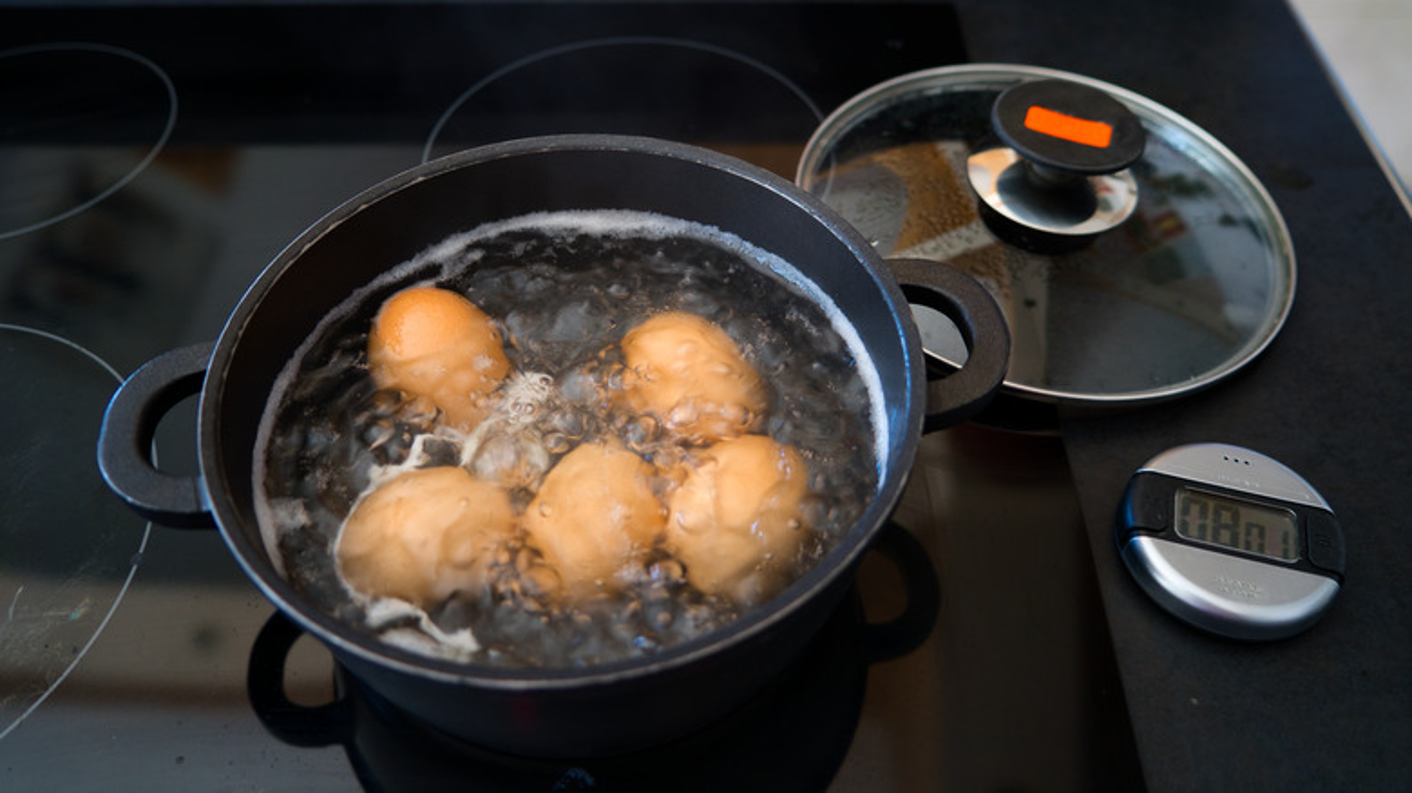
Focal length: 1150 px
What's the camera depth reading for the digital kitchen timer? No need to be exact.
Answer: 391 millimeters
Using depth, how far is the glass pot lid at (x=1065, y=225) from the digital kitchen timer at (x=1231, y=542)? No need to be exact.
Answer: 145 millimeters
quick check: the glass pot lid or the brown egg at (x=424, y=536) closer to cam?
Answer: The brown egg
